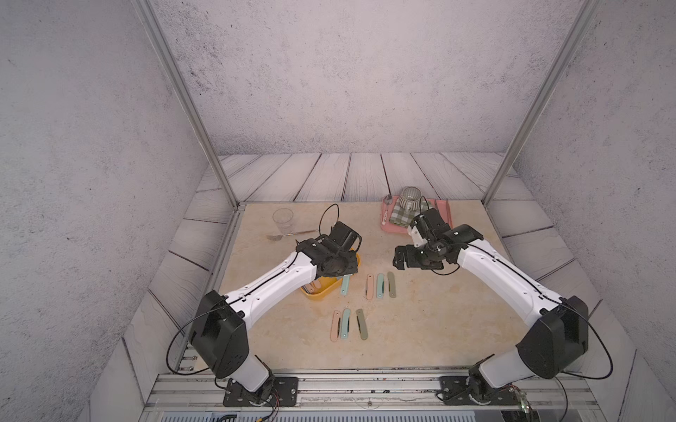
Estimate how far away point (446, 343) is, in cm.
83.7
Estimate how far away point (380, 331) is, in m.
0.86
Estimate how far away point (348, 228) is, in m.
0.64
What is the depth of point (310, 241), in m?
0.60
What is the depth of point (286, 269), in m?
0.52
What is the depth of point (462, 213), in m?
1.19
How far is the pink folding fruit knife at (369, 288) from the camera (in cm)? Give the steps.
True size ≈ 9.8 cm
Endpoints: (369, 274), (369, 301)
Size in the image = 301 - 274 = 27 px
Focal length ≈ 270 px
Depth = focal length * true size / size in the image = 270 * 9.8 / 27 = 98.0 cm
